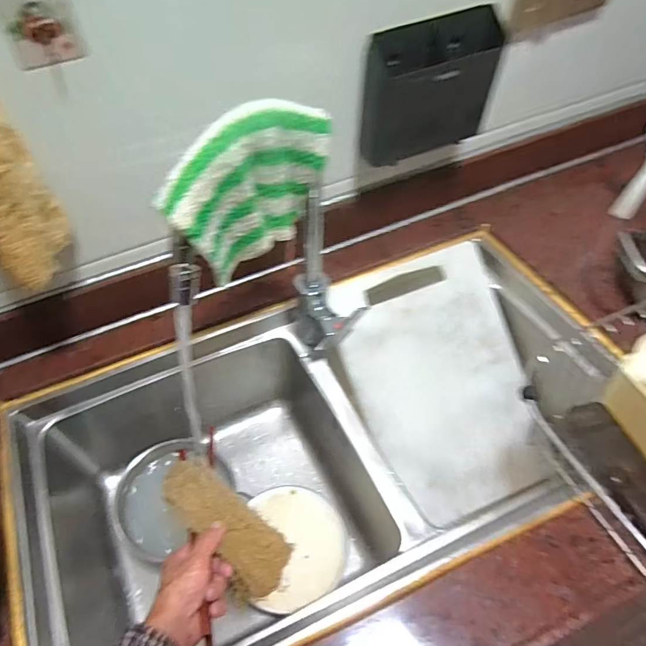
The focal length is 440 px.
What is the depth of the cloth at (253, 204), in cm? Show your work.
Edge pixels: (181, 235), (329, 115)
Real size ≈ 17.2 cm
Apparent size = sqrt((329 - 181)^2 + (235 - 115)^2) = 191 px
Depth = focal length * real size / apparent size = 440 * 17.2 / 191 = 39.6 cm
